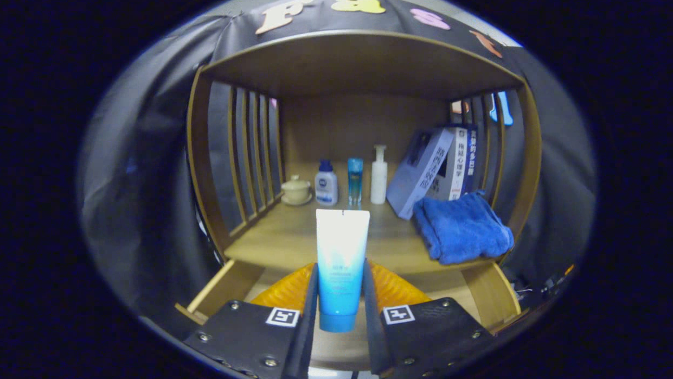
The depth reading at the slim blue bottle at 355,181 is 47 cm.
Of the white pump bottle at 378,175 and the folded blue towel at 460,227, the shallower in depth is the folded blue towel.
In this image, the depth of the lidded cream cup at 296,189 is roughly 47 cm.
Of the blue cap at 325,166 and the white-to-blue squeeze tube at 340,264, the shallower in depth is the white-to-blue squeeze tube.
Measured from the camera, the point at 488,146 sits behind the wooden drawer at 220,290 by 6 cm.
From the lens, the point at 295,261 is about 25 cm away.
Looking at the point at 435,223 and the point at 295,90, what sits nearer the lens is the point at 435,223.
